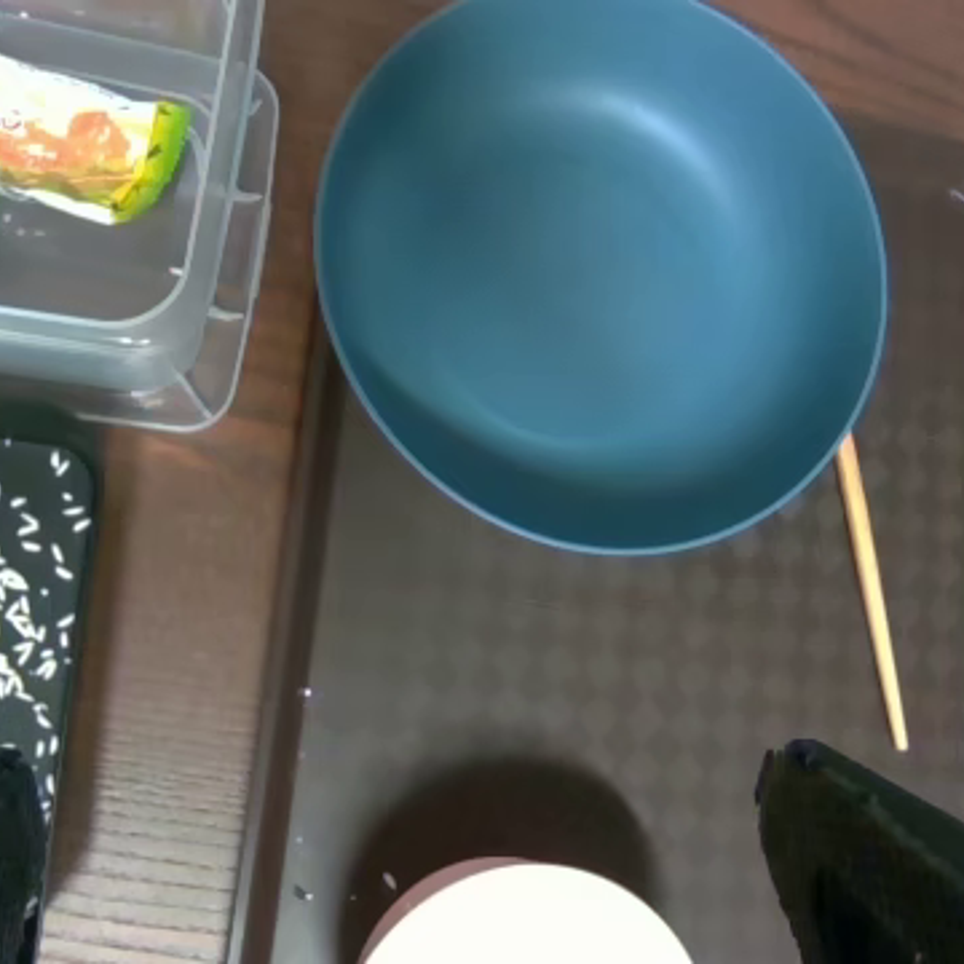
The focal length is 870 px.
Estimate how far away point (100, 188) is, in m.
0.30
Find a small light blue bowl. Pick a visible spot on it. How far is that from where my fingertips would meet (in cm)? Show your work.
Where the fingertips would meet: pixel (386, 791), depth ≈ 9.5 cm
Small light blue bowl: pixel (606, 266), depth ≈ 34.1 cm
Forward = object depth − fingertip depth = 34.1 − 9.5 = 24.6 cm
Right of the fingertips ≈ 8.4 cm
Down from the fingertips ≈ -11.9 cm
Straight-line distance = √(forward² + right² + down²) = √(24.6² + 8.4² + (-11.9)²) = 28.6 cm
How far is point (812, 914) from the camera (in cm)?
8.5
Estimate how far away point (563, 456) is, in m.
0.33
